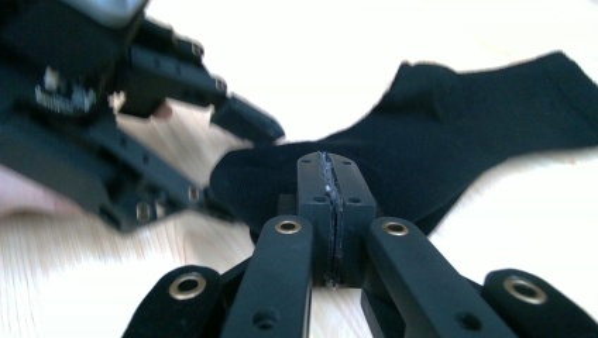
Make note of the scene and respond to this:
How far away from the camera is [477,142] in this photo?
0.195m

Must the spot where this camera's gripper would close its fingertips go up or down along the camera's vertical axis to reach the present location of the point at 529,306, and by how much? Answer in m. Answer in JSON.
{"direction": "down", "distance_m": 0.016}

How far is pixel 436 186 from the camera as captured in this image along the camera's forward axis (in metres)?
0.176

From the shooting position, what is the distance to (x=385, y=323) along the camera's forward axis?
0.218 feet

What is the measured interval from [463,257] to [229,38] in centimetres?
23.9

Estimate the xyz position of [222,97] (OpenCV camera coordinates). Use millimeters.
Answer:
(-42, -39, 167)

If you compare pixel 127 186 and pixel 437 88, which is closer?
pixel 127 186

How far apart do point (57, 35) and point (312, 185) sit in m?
0.088

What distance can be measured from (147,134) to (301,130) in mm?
103

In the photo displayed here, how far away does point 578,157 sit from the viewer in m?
0.198

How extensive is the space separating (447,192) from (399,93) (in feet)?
0.236

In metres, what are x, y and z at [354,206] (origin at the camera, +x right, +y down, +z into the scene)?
(0.014, 0.009, 0.077)

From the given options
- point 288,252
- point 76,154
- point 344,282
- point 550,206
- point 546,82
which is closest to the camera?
point 288,252

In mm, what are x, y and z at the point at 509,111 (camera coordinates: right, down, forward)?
(145, -39, 209)

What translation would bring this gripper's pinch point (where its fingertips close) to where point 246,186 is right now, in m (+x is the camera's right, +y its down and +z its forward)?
(-0.033, 0.002, 0.031)

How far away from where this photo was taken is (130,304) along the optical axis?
0.482 feet

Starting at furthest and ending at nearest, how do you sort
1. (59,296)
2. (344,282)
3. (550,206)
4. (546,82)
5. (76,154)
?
(546,82), (550,206), (59,296), (76,154), (344,282)

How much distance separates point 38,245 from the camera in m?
0.162

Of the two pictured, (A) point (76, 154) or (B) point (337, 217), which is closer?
(B) point (337, 217)

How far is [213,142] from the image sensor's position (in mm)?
202

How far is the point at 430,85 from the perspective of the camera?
0.201 meters

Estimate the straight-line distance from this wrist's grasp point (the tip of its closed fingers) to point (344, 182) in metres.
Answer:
0.024

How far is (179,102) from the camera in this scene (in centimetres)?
16.2

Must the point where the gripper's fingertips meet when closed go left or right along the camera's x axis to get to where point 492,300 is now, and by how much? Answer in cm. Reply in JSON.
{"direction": "right", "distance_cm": 2.5}

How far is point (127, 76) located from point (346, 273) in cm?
12.6

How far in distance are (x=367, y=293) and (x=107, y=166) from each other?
10.2cm

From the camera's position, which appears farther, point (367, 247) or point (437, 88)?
point (437, 88)
